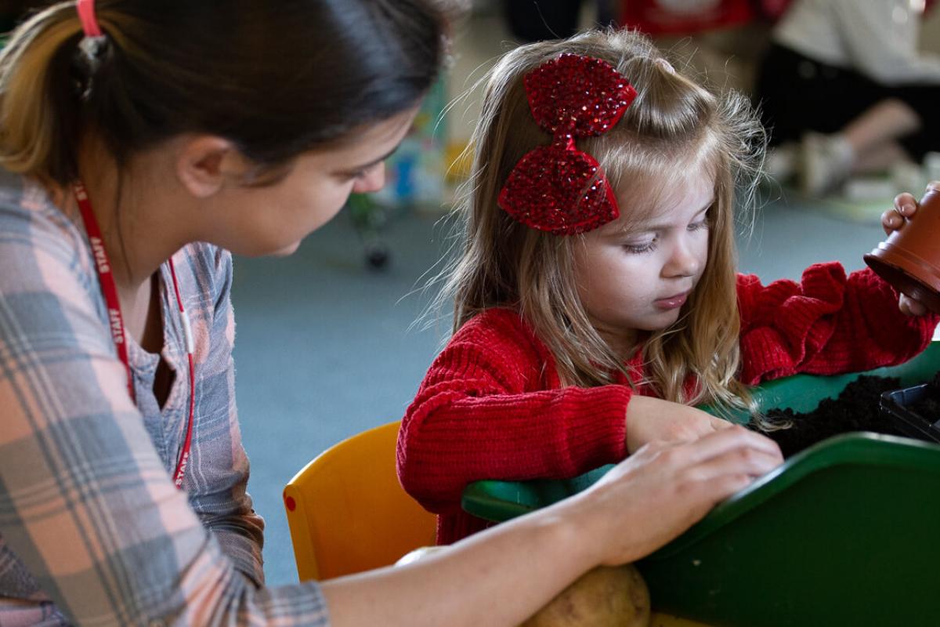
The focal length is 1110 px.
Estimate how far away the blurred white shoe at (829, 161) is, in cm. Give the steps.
Opposite edges: (820, 134), (820, 196)
Actual size parallel to the image plane ≈ 19.8 cm
Size in the image = 196 − 134 = 62 px
Distance from the camera = focal length × actual size ÷ size in the image = 1110 × 19.8 ÷ 62 = 354.5 cm
